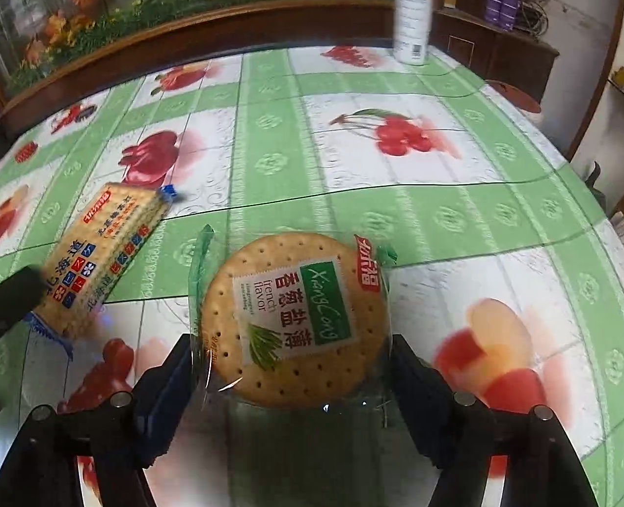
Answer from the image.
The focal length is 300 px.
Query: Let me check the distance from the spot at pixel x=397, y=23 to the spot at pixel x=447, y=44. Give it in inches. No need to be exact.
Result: 35 inches
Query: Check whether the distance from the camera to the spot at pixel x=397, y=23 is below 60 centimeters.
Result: yes
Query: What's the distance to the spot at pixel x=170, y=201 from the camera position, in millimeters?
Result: 175 millimeters
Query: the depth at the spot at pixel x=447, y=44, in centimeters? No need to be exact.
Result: 87 centimeters
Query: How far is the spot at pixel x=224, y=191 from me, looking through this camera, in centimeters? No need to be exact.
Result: 19 centimeters
